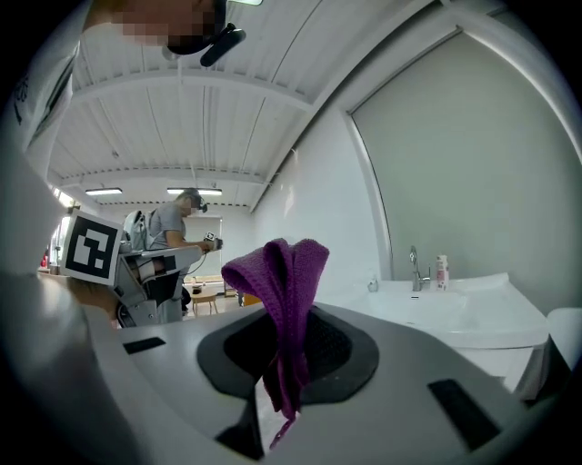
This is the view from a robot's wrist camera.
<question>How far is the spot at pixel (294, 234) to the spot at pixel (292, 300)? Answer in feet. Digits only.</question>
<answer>6</answer>
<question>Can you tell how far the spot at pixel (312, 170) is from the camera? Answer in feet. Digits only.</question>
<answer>5</answer>
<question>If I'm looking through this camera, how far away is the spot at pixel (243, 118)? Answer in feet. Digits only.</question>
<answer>5</answer>
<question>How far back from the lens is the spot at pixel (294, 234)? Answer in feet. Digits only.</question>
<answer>7</answer>
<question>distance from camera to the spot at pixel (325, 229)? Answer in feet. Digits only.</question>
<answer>5</answer>
